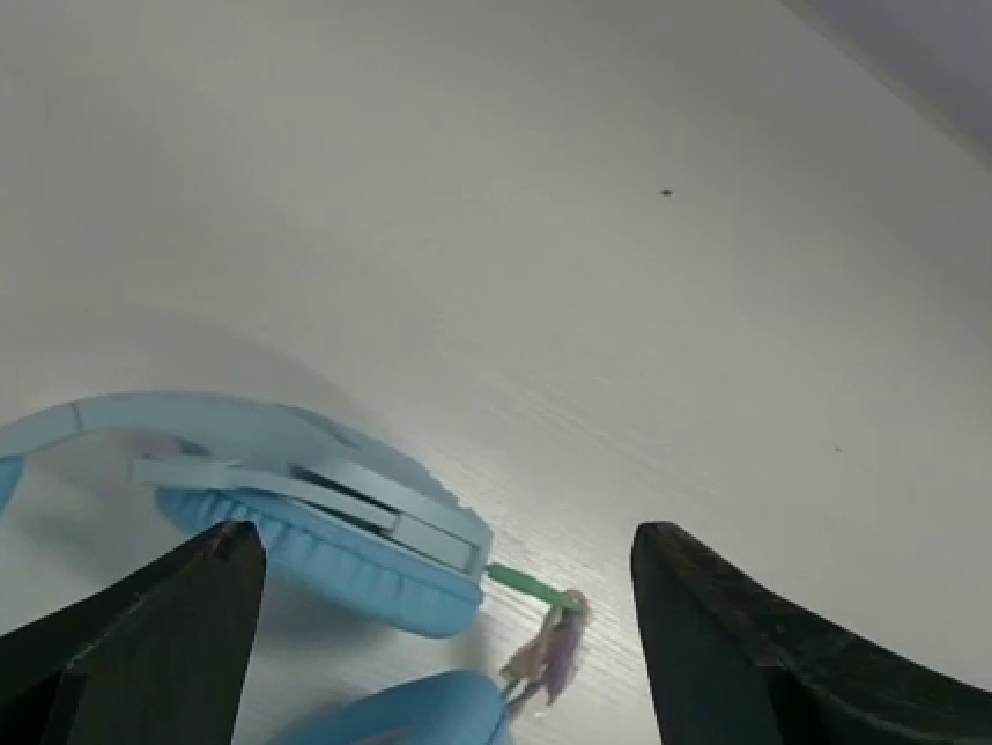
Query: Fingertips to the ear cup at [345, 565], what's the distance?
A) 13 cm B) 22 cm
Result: A) 13 cm
